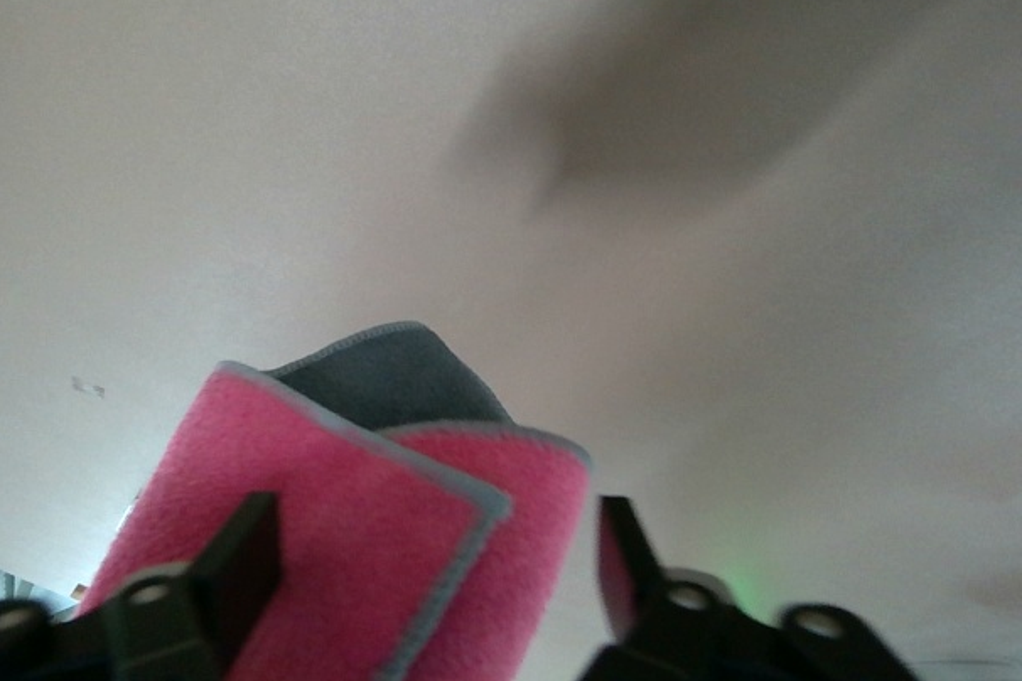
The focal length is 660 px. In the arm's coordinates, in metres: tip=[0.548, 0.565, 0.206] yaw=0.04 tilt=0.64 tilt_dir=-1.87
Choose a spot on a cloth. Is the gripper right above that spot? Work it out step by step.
Cloth: at (365, 523)
Spot straight below the gripper: (443, 518)
Gap right in the image ≈ -0.015 m
Gap up in the image ≈ 0.013 m
Image right, in the arm's axes = (cos(yaw), sin(yaw)) = (cos(0.04), sin(0.04)) = (0.999, 0.040)
Image up, in the arm's axes = (-sin(yaw), cos(yaw)) = (-0.040, 0.999)
Move = gap right × image right + gap up × image up = -0.015 × (0.999, 0.040) + 0.013 × (-0.040, 0.999) = (-0.016, 0.012) m
New position = tip + move = (0.548, 0.565) + (-0.016, 0.012) = (0.532, 0.577) m
Distance to move = √((-0.016)² + 0.012²) = 0.02000 m
Lined up (within 0.02 m)? 0.02000 ≥ 0.02, so no
